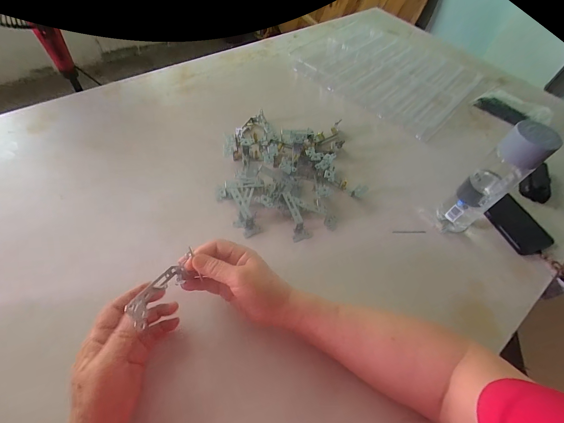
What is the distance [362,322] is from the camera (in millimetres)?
344

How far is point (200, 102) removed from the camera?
0.68 m

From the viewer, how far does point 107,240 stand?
1.500 feet

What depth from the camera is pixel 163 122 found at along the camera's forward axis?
0.64 metres

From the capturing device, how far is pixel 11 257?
0.42 metres

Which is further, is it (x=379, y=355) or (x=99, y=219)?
(x=99, y=219)

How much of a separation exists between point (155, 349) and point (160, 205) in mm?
236

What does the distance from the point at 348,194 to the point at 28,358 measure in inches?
20.72

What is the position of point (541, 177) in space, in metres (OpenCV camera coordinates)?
(0.528, -0.069, 0.579)

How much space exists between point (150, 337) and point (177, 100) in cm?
53.3

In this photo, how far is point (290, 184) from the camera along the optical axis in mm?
518

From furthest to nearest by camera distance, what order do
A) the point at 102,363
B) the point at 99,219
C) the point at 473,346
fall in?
the point at 99,219, the point at 473,346, the point at 102,363

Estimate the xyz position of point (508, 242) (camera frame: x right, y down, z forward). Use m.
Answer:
(0.405, 0.056, 0.510)

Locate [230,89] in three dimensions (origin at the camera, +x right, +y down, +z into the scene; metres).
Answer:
(-0.128, -0.304, 0.711)

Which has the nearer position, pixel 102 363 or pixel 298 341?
pixel 102 363

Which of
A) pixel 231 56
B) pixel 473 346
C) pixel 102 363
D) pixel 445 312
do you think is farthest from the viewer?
pixel 231 56

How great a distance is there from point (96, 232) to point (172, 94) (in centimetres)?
38.6

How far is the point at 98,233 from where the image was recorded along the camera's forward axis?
46.2cm

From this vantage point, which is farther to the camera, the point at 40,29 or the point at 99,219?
the point at 40,29

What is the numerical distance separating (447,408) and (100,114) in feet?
2.58

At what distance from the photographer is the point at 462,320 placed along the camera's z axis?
1.377 feet

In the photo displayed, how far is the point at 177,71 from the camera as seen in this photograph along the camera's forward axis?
735 mm

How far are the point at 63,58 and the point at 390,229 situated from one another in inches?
42.89
